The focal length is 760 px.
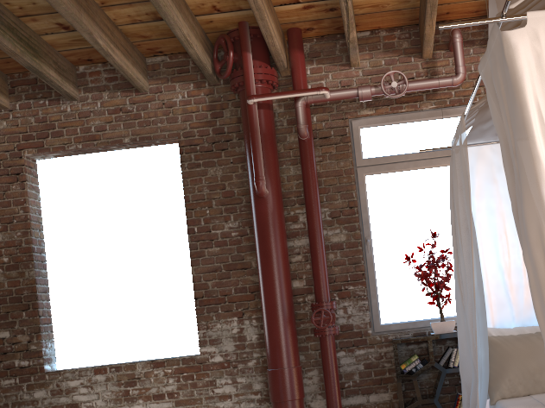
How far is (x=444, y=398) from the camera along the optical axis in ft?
19.4

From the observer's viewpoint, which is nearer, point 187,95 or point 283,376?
point 283,376

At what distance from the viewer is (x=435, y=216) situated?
20.3ft

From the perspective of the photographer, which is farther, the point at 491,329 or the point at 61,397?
the point at 61,397

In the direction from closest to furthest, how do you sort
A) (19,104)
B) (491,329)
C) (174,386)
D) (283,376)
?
1. (491,329)
2. (283,376)
3. (174,386)
4. (19,104)

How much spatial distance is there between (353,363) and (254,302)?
3.13 ft

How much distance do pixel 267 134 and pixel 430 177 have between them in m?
1.38

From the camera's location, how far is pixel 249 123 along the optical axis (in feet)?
19.6

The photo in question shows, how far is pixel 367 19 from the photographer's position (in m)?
6.17

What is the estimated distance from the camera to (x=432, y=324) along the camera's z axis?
574 centimetres

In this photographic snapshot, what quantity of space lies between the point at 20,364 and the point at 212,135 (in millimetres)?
2451

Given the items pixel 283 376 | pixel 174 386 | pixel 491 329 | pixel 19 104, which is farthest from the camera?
pixel 19 104

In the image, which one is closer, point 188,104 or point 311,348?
point 311,348

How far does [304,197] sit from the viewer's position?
6084mm

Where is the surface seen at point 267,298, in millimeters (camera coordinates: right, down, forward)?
(-38, 738, 5938)

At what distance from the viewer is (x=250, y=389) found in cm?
616

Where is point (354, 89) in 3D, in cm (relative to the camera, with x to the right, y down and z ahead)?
(63, -88, 595)

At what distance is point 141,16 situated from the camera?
19.4 feet

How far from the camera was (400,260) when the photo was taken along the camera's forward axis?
6.20 m

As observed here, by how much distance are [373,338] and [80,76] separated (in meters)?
3.26

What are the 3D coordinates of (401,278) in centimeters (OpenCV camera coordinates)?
(106, 61, 617)

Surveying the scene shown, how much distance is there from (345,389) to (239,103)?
2503 millimetres

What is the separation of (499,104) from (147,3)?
3.45 metres
